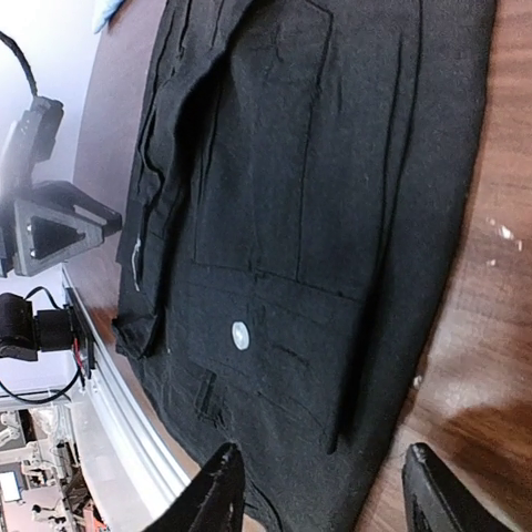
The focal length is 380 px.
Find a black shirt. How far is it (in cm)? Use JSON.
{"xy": [313, 144], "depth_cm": 12.0}
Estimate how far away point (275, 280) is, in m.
0.13
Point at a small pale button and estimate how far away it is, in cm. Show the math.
Position in the image: (238, 333)
Opposite edges: (238, 322), (243, 350)
Size in the image = sqrt((243 - 238)^2 + (350 - 322)^2) = 28 px
Physical size: about 1.2 cm
Depth = focal length * physical size / size in the image = 380 * 1.2 / 28 = 16.3 cm
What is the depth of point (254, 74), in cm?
13.9
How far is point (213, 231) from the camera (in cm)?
16.5
